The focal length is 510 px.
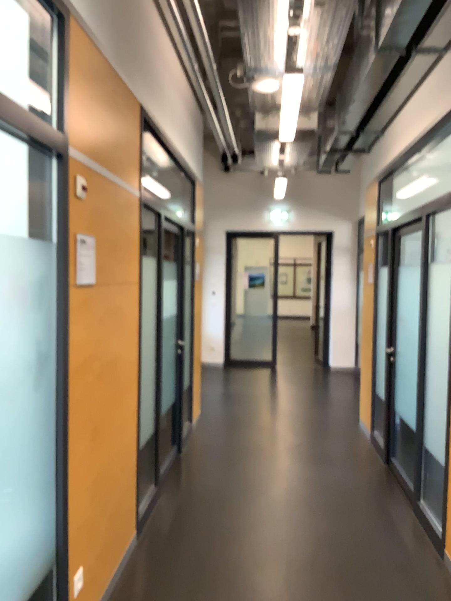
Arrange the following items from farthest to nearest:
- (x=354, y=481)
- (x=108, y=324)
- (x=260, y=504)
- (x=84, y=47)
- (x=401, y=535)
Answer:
1. (x=354, y=481)
2. (x=260, y=504)
3. (x=401, y=535)
4. (x=108, y=324)
5. (x=84, y=47)

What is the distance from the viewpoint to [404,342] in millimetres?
3725

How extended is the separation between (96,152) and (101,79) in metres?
0.35

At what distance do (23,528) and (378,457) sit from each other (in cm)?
352

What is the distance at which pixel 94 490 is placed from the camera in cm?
229

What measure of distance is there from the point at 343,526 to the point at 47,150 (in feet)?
9.34

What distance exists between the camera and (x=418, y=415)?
11.4ft

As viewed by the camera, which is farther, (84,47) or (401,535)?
(401,535)

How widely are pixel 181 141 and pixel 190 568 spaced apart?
3.05 metres

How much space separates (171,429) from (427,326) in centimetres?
231

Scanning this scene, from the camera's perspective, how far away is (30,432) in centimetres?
172

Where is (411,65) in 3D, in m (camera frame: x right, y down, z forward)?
(1.28, -1.57, 3.49)

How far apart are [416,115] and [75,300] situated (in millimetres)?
2850

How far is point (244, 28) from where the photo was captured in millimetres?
3406

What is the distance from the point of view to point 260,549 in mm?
2986

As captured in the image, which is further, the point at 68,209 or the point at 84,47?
the point at 84,47

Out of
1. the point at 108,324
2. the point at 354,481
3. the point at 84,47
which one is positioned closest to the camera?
the point at 84,47

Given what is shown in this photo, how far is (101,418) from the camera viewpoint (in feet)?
7.87

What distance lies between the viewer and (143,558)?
2.87 metres

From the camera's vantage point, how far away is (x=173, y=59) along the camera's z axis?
3.72m

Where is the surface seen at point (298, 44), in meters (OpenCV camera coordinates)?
(0.50, -1.70, 3.45)

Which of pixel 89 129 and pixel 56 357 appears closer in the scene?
pixel 56 357

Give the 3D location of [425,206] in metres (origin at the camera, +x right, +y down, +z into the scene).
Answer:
(1.41, -0.61, 3.56)
